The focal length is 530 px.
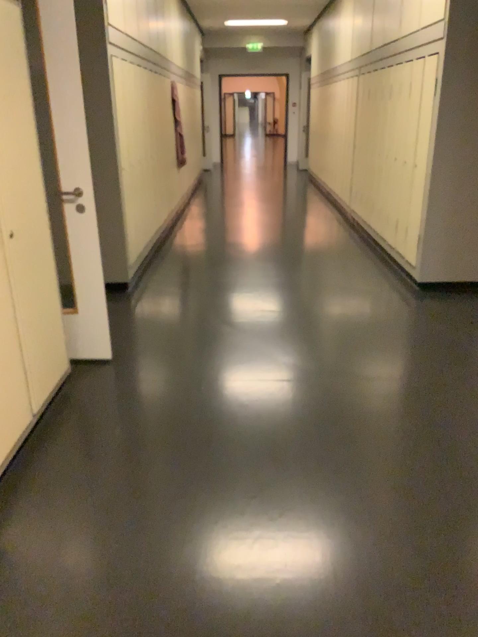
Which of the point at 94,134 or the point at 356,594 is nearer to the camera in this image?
the point at 356,594

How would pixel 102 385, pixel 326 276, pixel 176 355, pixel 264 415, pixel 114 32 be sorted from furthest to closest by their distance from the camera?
pixel 326 276
pixel 114 32
pixel 176 355
pixel 102 385
pixel 264 415

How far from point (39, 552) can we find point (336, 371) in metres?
1.80

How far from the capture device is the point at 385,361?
314 centimetres

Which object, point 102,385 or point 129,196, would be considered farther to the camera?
point 129,196

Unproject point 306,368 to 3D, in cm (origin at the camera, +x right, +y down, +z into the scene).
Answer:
(39, 33, 307)

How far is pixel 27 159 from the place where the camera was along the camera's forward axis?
2289mm

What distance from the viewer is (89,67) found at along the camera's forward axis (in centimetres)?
354

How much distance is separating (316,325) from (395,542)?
1.94 m

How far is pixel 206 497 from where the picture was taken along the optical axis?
2061 mm

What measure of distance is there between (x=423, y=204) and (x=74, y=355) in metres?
2.81

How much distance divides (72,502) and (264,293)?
8.40ft

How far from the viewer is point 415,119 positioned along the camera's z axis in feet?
14.2

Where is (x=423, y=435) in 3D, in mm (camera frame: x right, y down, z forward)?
(843, 565, 2436)

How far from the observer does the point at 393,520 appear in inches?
76.3

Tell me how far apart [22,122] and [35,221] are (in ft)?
1.37

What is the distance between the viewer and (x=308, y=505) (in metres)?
2.02

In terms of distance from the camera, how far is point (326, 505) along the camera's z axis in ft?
6.61

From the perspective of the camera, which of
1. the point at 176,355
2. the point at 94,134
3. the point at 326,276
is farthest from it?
the point at 326,276

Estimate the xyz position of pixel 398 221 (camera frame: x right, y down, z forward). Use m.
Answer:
(1.42, -0.80, 4.74)

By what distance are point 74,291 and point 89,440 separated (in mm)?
907

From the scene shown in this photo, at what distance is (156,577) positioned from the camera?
171 centimetres

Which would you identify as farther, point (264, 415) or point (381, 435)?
point (264, 415)
